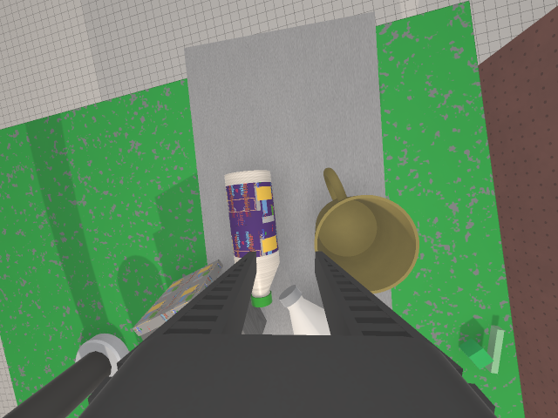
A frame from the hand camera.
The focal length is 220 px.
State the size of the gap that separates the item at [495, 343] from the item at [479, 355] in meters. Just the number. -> 0.007
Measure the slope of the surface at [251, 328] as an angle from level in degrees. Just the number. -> 90
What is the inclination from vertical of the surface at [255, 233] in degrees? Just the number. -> 73
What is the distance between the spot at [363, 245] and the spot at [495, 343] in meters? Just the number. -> 0.215
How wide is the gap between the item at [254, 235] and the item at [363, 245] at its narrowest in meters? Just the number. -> 0.052
